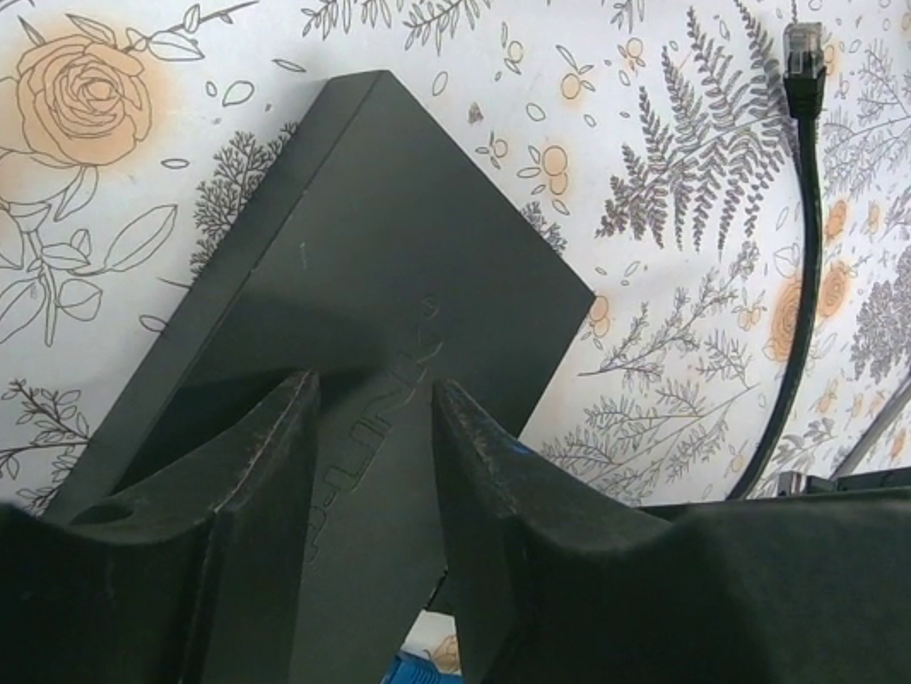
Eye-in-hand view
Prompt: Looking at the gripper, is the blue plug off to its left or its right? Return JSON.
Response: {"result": "right"}

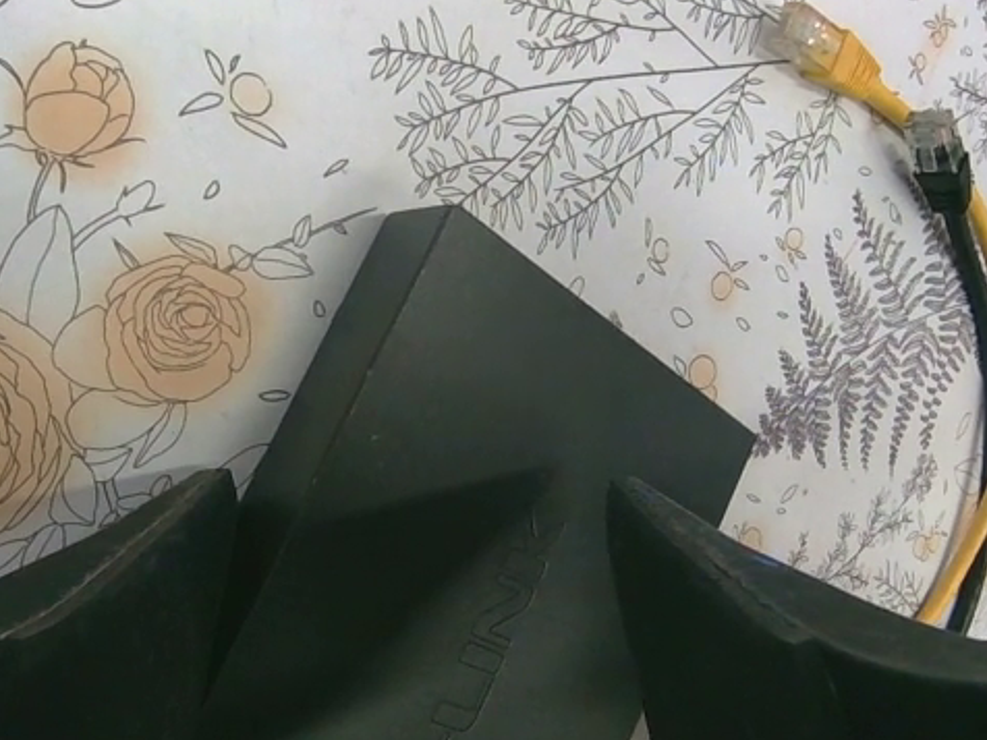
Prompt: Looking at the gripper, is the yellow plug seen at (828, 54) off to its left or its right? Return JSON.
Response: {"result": "right"}

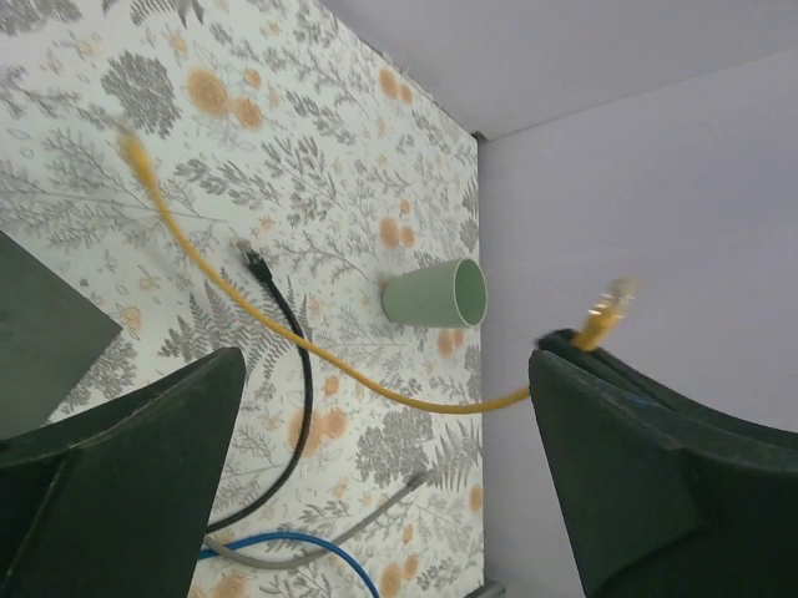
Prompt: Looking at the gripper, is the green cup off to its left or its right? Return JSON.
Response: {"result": "right"}

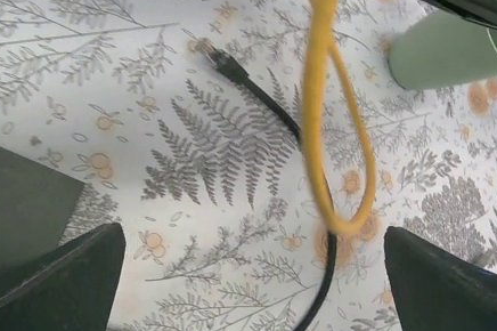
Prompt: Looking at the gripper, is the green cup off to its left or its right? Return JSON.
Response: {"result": "right"}

